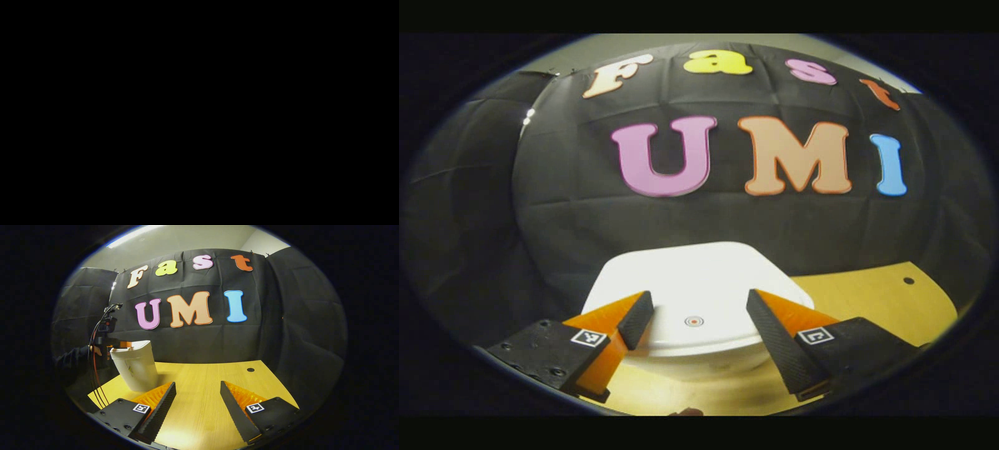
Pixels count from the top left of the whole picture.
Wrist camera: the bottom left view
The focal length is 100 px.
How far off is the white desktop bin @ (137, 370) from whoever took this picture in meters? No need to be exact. ~0.41m.
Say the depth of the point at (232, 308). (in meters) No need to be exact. ~0.69m.
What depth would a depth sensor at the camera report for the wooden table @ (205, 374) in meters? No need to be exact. ~0.64m.
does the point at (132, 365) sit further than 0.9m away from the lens No.
